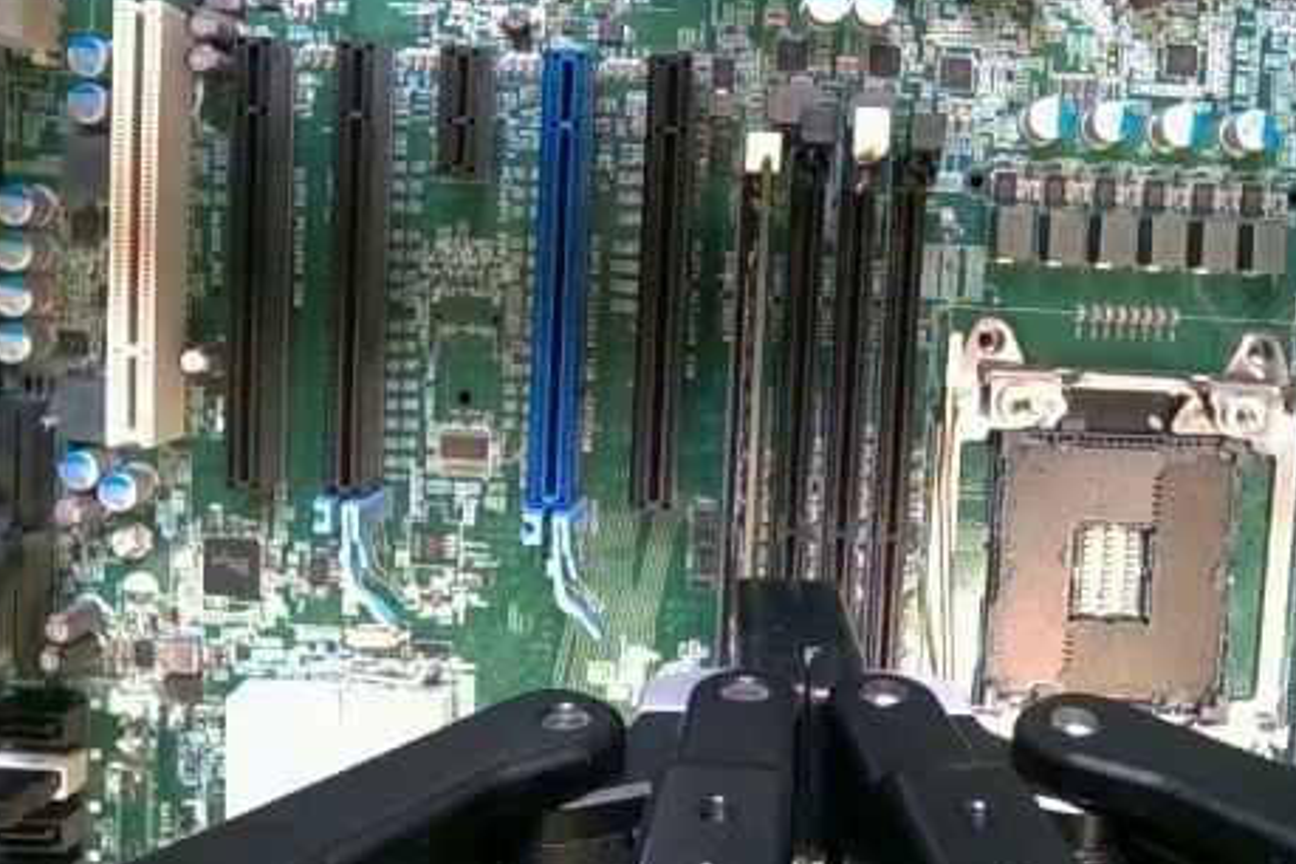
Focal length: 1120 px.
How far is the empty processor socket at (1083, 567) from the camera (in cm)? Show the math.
Real size ≈ 4.8 cm
Edge pixels: (995, 562), (1223, 575)
Size in pixels = √((1223 - 995)² + (575 - 562)²) = 228 px
Depth = focal length × real size / size in pixels = 1120 × 4.8 / 228 = 23.6 cm
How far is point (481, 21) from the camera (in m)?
0.23
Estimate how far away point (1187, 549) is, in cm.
22.9
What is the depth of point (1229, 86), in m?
0.23
